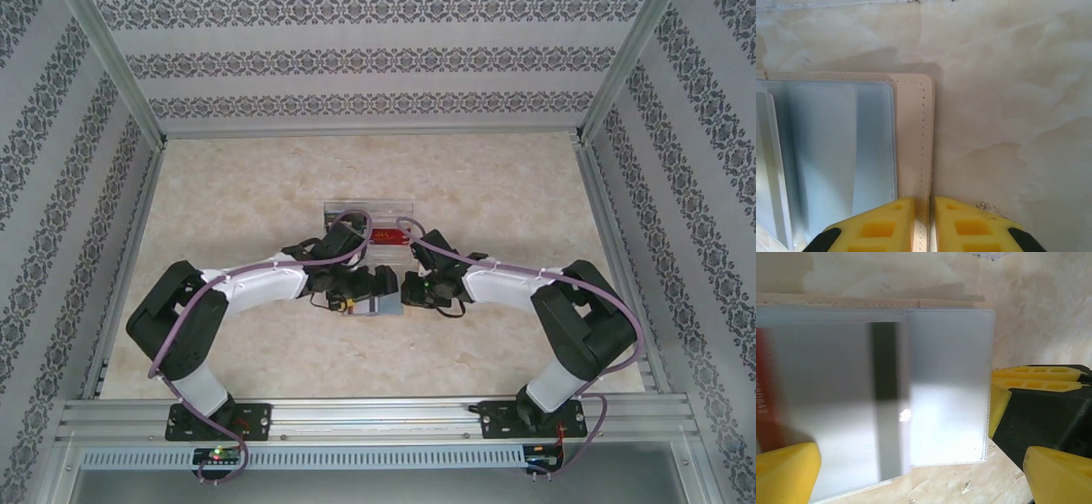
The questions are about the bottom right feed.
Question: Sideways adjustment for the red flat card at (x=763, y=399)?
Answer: Left 63 mm

